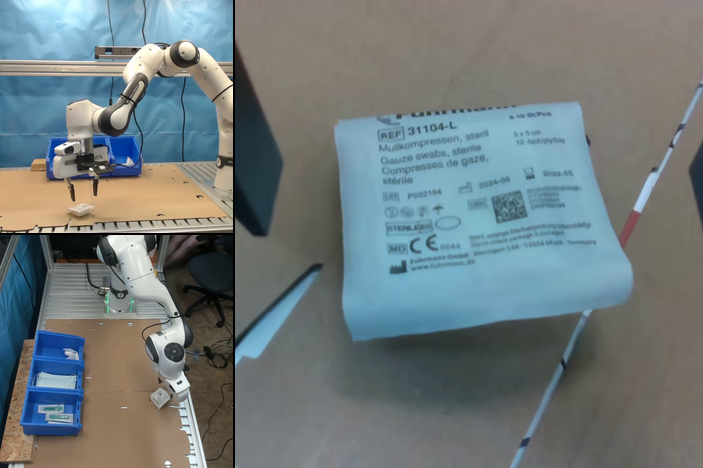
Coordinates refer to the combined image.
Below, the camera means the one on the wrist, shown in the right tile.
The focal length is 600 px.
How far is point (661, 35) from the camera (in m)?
0.22
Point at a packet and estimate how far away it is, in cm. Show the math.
Position in the image: (477, 218)
Opposite edges: (343, 230), (603, 202)
Span in the image = √((603 - 343)² + (230 - 202)²) = 262 px
Real span ≈ 6.9 cm
Depth = focal length · real span / span in the image = 600 · 6.9 / 262 = 15.8 cm
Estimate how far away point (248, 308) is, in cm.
17.3
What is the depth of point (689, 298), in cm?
17.7
